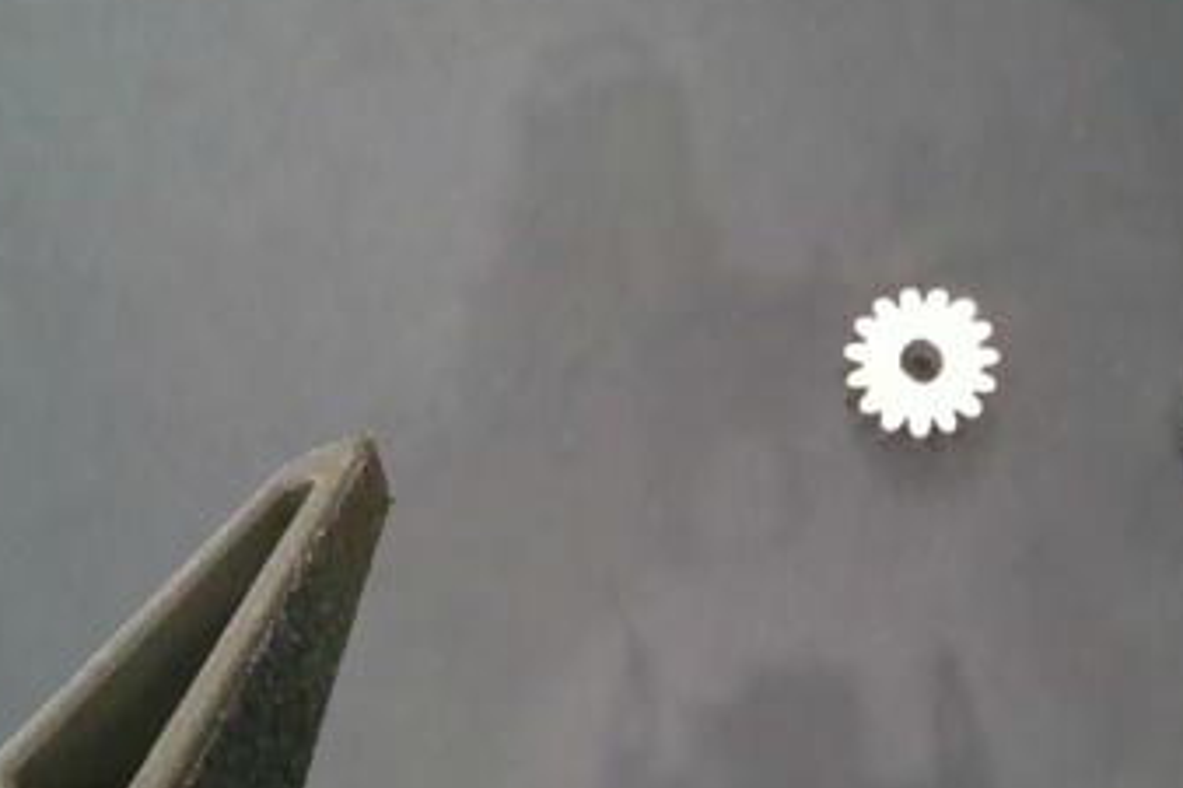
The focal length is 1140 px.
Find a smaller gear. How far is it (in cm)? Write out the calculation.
Location: (922, 351)
Edge pixels: (852, 364), (995, 364)
Apparent span = 995 − 852 = 143 px
True span ≈ 5.0 cm
Depth = focal length × true span / apparent span = 1140 × 5.0 / 143 = 39.9 cm
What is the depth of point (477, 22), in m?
0.425
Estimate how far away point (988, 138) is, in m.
0.420
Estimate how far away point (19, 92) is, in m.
0.423
